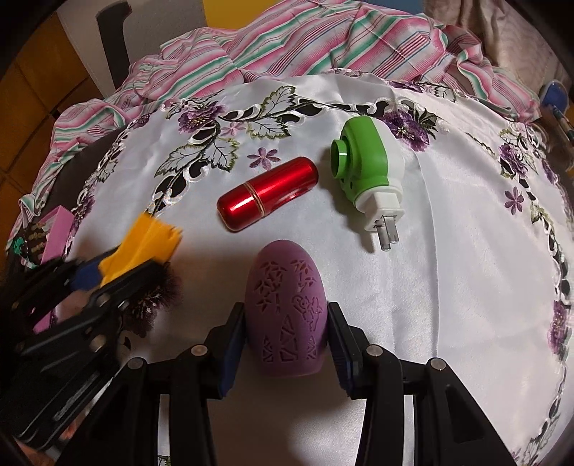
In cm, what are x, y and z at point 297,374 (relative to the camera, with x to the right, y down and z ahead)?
(0.6, 5.8, 9.2)

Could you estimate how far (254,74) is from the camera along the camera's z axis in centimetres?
34.4

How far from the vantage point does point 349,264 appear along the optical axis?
0.435 feet

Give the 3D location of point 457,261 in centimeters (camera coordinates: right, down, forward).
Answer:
(12.3, 0.7, 12.3)

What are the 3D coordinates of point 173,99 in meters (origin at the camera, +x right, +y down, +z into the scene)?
(-0.236, -0.321, 0.341)

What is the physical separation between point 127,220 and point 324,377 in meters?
0.208

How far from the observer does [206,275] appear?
13.7 centimetres

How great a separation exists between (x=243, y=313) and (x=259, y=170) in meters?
0.114

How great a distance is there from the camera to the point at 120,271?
0.112 m

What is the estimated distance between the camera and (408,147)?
168mm

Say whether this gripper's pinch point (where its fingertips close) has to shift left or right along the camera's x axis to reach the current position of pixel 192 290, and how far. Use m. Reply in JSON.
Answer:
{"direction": "left", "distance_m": 0.062}

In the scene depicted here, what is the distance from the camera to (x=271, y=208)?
0.143 metres

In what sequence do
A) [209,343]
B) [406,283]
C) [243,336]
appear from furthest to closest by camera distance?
[406,283], [243,336], [209,343]

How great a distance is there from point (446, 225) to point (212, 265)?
0.564 ft

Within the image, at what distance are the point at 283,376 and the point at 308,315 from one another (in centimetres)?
3.2

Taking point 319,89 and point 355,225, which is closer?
point 355,225

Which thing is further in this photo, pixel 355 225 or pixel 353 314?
pixel 355 225

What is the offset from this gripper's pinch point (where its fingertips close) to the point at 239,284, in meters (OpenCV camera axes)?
(-0.030, -0.016, 0.004)

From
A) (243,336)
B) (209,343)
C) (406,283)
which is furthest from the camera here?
(406,283)

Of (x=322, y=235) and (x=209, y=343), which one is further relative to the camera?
(x=322, y=235)

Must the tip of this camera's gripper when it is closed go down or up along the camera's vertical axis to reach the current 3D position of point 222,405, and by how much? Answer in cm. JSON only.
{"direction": "down", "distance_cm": 5.4}

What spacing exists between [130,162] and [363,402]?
322 millimetres

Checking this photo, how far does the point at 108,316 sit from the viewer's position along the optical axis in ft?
0.277

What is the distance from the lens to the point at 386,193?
4.46 inches

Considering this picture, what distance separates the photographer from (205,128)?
0.202 meters

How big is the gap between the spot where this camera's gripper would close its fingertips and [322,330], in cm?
3.4

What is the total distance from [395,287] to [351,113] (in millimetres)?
181
